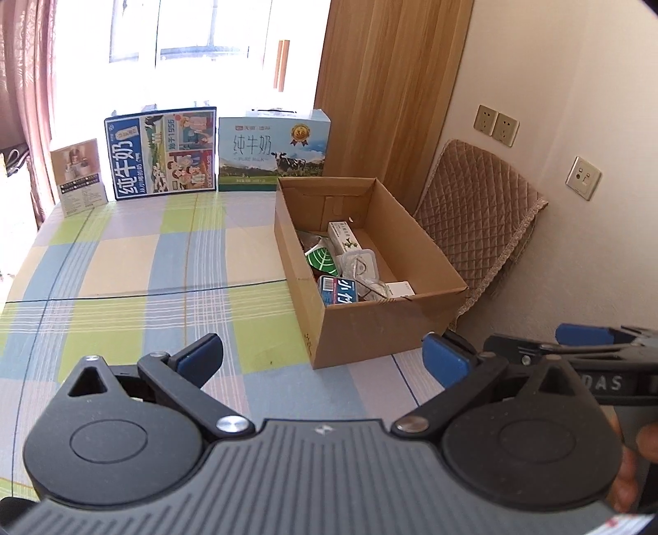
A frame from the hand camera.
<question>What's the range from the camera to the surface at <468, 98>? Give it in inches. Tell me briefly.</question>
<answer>Roughly 33.4 in.</answer>
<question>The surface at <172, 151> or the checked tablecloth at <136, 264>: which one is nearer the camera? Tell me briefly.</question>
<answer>the checked tablecloth at <136, 264></answer>
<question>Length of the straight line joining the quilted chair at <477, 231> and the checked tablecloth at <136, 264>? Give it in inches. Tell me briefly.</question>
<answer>I'd say 34.9 in.</answer>
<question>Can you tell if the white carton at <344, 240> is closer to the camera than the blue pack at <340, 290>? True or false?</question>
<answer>False.</answer>
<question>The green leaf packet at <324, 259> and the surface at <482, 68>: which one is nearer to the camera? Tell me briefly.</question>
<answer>The green leaf packet at <324, 259> is in front.</answer>
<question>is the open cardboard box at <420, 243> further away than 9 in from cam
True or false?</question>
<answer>True.</answer>
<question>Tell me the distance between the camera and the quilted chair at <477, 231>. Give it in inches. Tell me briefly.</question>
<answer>Looks like 32.8 in.</answer>
